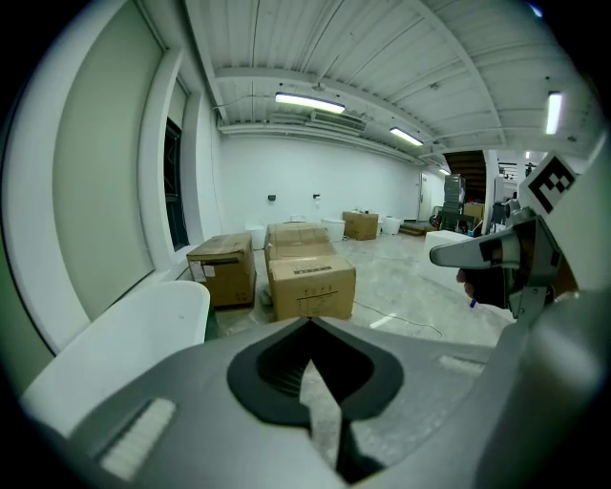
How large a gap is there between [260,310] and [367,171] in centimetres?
408.6

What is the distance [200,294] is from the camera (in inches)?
20.17

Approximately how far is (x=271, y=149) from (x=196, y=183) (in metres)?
1.926

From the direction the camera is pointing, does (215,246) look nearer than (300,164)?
Yes

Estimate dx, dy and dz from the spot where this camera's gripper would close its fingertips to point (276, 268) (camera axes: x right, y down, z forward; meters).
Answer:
(-0.195, 0.084, 0.787)

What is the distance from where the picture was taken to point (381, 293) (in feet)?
4.256

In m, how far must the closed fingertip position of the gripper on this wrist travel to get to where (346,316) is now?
1.049

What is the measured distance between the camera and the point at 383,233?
13.171ft

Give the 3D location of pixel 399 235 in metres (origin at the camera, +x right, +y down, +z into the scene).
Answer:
(2.720, -0.344, 3.769)

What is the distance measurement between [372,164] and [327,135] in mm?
1651

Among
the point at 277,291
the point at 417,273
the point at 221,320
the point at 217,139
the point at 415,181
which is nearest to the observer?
the point at 277,291

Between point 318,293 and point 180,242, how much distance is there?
1.821m

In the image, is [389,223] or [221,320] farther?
[389,223]

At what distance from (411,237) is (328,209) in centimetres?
251.1

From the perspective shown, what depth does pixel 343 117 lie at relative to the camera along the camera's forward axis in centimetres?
218.7

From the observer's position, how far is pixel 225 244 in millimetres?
1187

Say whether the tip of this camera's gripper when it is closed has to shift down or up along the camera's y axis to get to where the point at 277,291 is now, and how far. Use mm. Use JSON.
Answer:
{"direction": "down", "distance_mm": 196}

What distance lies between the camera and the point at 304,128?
240.7 cm

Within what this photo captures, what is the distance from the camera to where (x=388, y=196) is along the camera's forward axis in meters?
3.954

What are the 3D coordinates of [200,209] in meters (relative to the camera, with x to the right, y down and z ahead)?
(-1.327, -0.472, 1.544)

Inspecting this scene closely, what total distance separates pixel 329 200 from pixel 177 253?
3192 mm

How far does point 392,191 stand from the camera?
156.48 inches

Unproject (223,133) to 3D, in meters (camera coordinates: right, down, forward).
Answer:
(-1.600, -2.228, 2.158)

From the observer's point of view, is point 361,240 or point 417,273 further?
point 361,240

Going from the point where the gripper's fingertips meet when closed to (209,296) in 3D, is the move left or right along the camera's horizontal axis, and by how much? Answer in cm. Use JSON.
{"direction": "left", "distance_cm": 39.5}

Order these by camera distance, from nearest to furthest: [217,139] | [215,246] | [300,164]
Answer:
[215,246] → [217,139] → [300,164]

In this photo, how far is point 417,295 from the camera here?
1.201 metres
